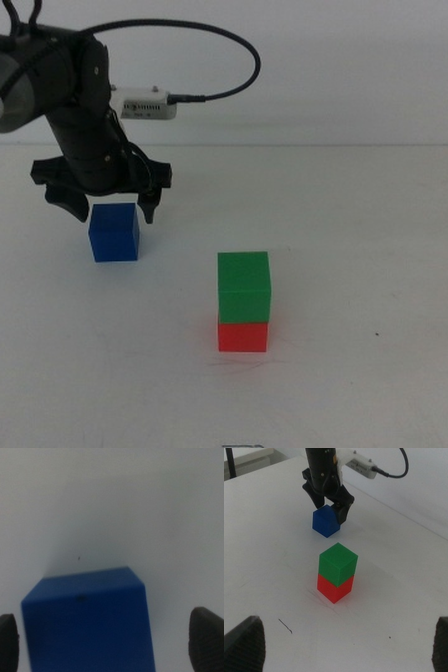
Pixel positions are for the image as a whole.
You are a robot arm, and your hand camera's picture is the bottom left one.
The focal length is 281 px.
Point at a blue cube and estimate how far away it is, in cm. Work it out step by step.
Position in the image: (87, 619)
Opposite edges: (25, 633), (148, 618)
Span in the image = sqrt((148 - 25)^2 + (633 - 618)^2) = 124 px
Actual span: about 5.7 cm
Distance = focal length * actual span / span in the image = 281 * 5.7 / 124 = 12.9 cm
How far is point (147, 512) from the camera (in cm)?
16.6
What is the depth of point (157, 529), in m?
0.166
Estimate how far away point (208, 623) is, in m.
0.100
